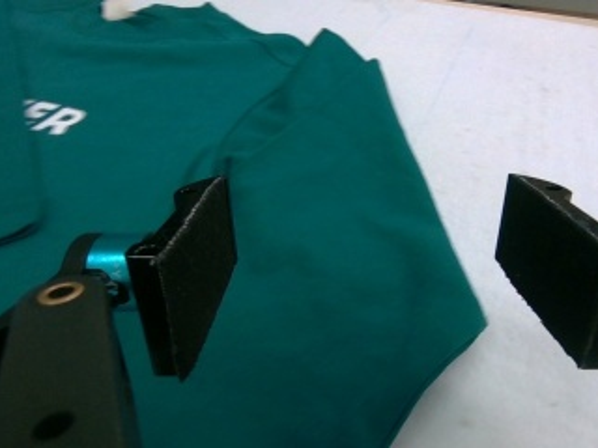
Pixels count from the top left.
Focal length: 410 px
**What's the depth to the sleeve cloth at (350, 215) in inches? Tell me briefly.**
Seen from the camera, the sleeve cloth at (350, 215) lies at a depth of 6.8in.

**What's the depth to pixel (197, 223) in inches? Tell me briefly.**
Seen from the camera, pixel (197, 223) lies at a depth of 3.5in.

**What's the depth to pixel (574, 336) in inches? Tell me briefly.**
Seen from the camera, pixel (574, 336) lies at a depth of 3.1in.

